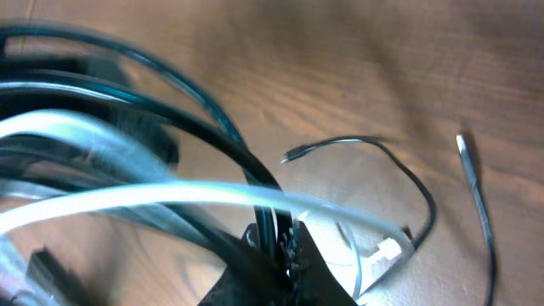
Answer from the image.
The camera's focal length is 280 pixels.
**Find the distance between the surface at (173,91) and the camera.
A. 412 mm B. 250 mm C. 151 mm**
A. 412 mm

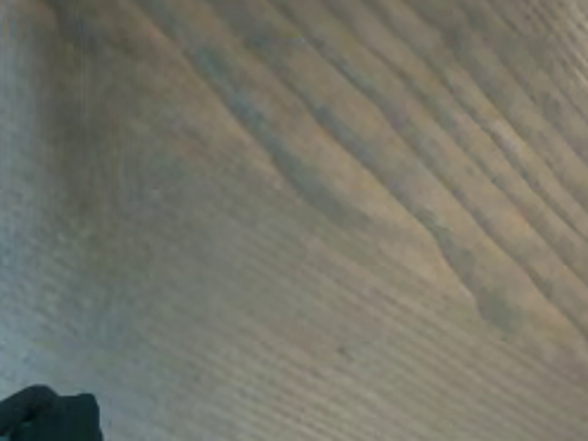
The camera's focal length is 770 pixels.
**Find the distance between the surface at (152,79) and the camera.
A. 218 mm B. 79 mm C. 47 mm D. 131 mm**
A. 218 mm

